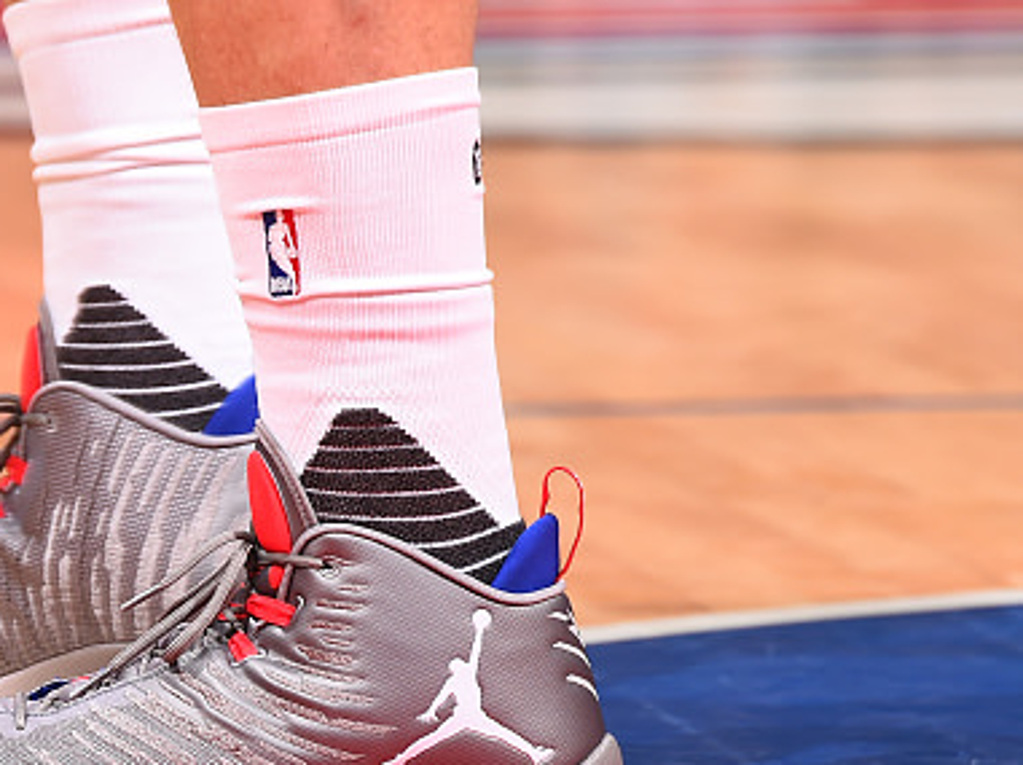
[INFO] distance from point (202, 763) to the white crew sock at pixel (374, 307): 0.2 metres
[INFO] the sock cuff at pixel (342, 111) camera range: 1.8 metres
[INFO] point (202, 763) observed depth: 1.8 metres
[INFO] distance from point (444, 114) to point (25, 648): 0.4 metres
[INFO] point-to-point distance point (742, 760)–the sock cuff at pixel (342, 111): 0.4 metres
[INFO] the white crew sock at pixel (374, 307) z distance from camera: 1.8 metres
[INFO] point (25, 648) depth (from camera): 2.0 metres
